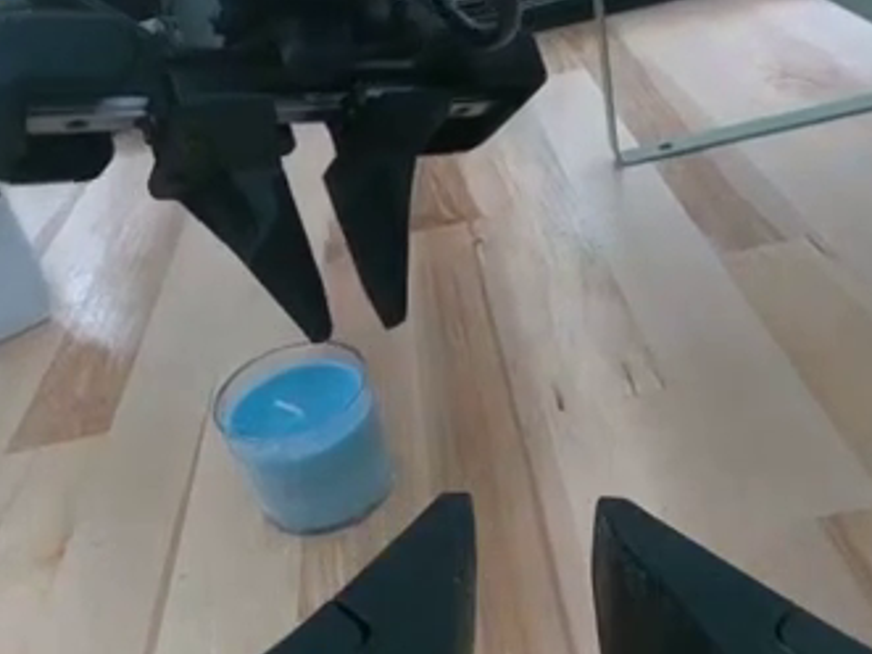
Q: Wider than 80 mm? I mean the blue candle jar near (299,417). Answer in JSON.
A: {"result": false}
Q: longest dimension the blue candle jar near (299,417)
Measure in millimeters. Answer in JSON.
A: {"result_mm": 65}
Q: Estimate how far from the lens the blue candle jar near (299,417) is. Measure in millimeters. Answer in JSON.
A: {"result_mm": 276}
